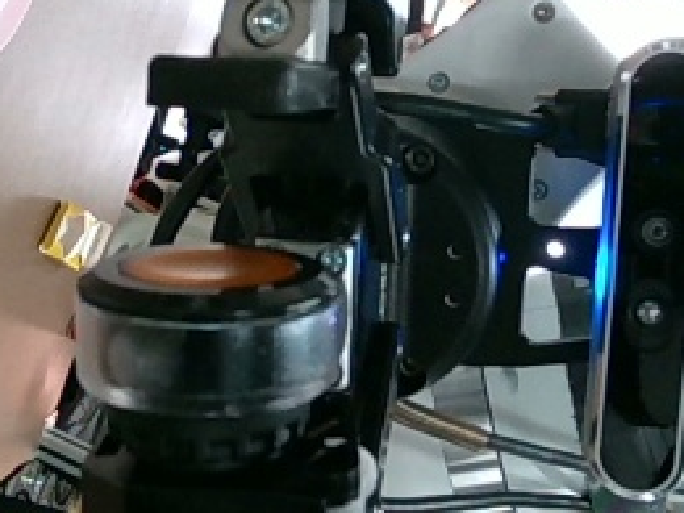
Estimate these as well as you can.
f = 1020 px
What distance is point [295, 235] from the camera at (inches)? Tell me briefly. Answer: Point [295, 235] sits 9.3 inches from the camera.
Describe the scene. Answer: A close-up view shows black and metallic machine parts, with a round, metal-sided piece at the lower left and a long rounded frame on the right. Cables and screws are visible among the parts, along with blue and white lights. A pale surface on the left holds a small yellow and white item.
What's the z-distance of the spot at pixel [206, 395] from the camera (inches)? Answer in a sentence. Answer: From the lens, the spot at pixel [206, 395] is about 5.6 inches away.
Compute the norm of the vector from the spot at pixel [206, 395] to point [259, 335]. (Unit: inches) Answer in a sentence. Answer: Measured point to point, the spot at pixel [206, 395] and point [259, 335] are 0.4 inches apart.
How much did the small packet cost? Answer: I can't tell the packet's price from this photo.
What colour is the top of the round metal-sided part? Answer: The top is orange-brown with a black rim around it.
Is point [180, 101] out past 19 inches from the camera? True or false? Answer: false
